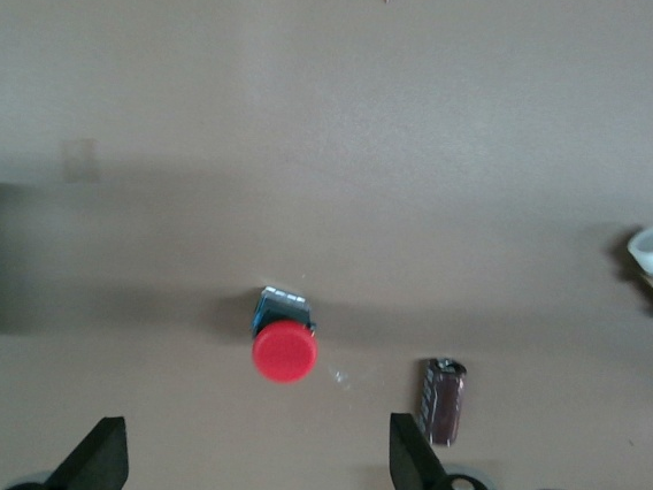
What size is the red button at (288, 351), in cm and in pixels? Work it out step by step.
Actual size ≈ 3.7 cm
Endpoints: (253, 351), (316, 351)
Size in pixels = 316 - 253 = 63 px
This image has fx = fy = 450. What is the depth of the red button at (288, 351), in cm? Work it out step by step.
Depth = focal length * actual size / size in pixels = 450 * 3.7 / 63 = 26.4 cm
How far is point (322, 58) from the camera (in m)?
0.294
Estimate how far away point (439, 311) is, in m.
0.342
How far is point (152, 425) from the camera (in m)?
0.349
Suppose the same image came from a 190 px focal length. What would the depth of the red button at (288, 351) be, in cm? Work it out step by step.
Depth = focal length * actual size / size in pixels = 190 * 3.7 / 63 = 11.2 cm
